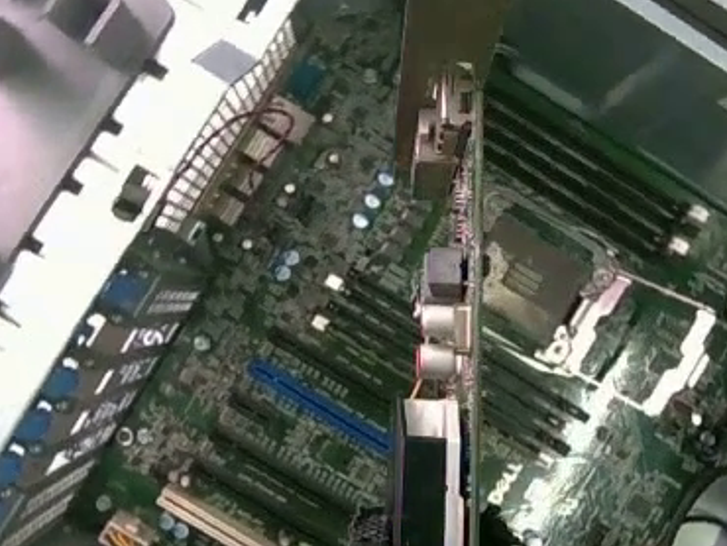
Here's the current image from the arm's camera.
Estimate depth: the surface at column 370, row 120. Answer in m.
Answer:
The surface at column 370, row 120 sits about 0.424m away.
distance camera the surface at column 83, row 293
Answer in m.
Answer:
Looks like 0.269m.
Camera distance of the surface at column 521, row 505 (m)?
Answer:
About 0.416m.
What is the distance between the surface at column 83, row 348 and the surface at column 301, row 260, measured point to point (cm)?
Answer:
It's about 14.2cm.
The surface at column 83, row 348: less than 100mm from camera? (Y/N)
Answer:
N
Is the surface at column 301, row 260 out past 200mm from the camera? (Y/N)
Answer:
Y
